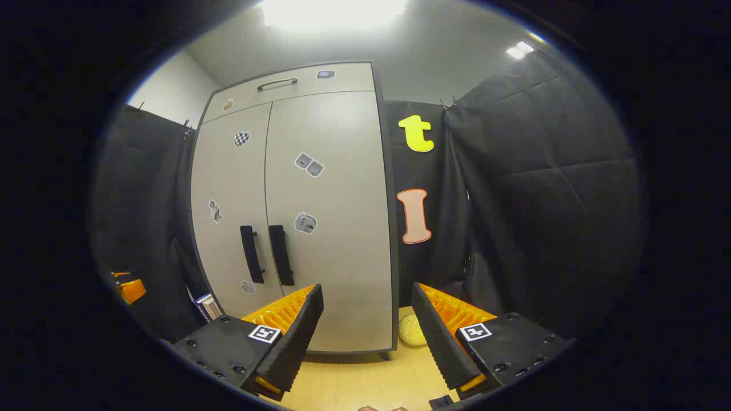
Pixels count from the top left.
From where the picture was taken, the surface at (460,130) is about 875 millimeters away.
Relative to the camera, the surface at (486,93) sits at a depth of 597 millimeters.
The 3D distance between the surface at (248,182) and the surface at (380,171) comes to 282 millimeters.
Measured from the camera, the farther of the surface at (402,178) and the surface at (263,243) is the surface at (402,178).
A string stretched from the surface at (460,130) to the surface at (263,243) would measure 1115 millimeters.
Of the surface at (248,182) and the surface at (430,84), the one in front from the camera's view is the surface at (248,182).
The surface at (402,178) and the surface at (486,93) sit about 731 millimeters from each other.
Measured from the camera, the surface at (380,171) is 353 millimeters away.
